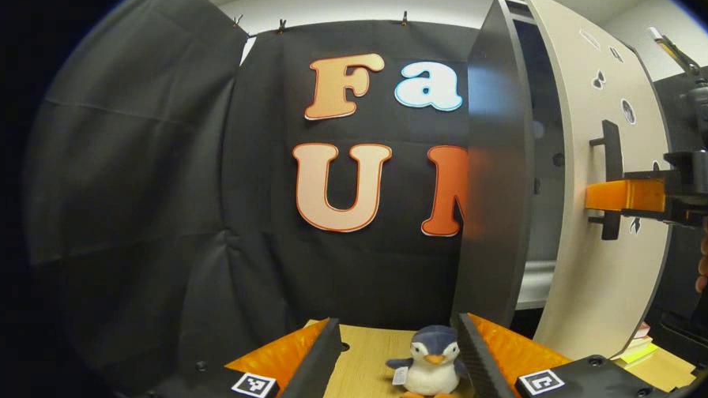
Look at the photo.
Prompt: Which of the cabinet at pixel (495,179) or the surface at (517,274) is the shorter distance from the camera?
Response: The surface at (517,274).

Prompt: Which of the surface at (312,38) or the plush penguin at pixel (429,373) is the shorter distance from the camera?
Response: The plush penguin at pixel (429,373).

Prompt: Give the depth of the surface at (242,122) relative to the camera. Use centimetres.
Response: ~81.4cm.

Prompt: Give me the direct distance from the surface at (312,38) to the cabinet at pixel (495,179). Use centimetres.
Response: ~95.6cm.

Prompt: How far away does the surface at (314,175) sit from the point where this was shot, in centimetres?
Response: ~77.5cm.

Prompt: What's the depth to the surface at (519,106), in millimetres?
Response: ~289mm.

